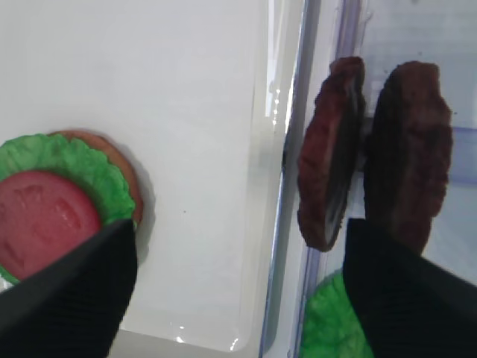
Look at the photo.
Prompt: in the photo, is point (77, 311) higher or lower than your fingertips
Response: lower

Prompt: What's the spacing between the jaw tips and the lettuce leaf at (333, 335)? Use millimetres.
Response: 153 mm

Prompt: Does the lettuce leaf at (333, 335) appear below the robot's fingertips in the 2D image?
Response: yes

